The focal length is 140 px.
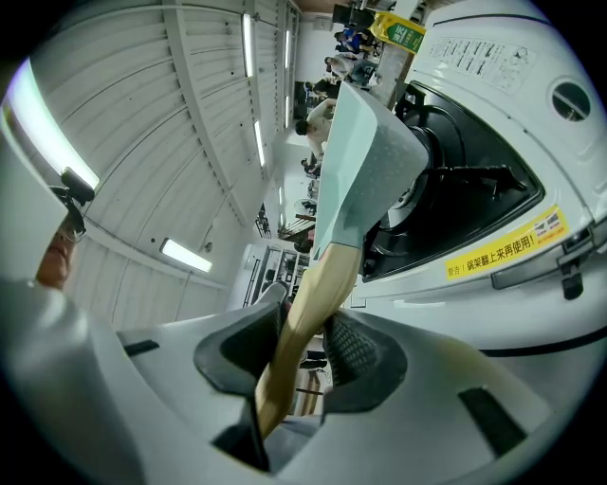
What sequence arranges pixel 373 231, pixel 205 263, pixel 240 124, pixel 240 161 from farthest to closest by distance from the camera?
pixel 240 161 > pixel 240 124 > pixel 205 263 > pixel 373 231

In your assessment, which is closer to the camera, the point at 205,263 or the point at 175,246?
the point at 175,246

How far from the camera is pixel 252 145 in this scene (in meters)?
3.534

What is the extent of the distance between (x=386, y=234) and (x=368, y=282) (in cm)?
7.3

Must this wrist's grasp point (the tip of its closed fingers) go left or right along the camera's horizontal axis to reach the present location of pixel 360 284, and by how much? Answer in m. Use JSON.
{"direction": "right", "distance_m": 0.098}

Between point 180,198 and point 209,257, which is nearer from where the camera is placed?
point 180,198

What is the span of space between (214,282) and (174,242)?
6.035 ft

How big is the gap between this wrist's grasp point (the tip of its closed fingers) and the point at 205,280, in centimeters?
323.1

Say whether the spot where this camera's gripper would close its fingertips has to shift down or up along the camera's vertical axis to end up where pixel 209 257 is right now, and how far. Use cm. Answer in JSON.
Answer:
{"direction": "down", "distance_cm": 34.4}

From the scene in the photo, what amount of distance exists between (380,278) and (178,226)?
8.911 feet

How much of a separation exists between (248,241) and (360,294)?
13.889 feet

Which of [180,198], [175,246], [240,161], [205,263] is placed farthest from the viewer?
[240,161]

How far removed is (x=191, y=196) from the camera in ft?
6.574

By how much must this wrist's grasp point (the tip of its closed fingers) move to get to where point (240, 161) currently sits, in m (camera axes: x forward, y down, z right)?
(3.088, -2.018, -1.584)

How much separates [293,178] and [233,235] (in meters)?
2.803

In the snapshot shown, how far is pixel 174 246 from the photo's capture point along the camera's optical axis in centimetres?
145.2

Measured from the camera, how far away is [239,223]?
4028mm

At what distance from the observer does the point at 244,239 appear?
4.093 meters

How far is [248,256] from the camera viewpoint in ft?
14.709

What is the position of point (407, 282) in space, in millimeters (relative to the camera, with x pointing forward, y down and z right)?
(115, 41, 97)

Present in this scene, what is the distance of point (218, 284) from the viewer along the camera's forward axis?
122.12 inches

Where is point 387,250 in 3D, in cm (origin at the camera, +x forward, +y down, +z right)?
(16.3, 1.4, 10.4)

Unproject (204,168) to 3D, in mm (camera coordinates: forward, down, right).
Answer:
(2111, -1272, -1769)

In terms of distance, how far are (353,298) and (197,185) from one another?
2836 millimetres

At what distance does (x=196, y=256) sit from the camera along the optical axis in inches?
76.52

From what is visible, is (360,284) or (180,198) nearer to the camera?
(360,284)

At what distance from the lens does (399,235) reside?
14.8 centimetres
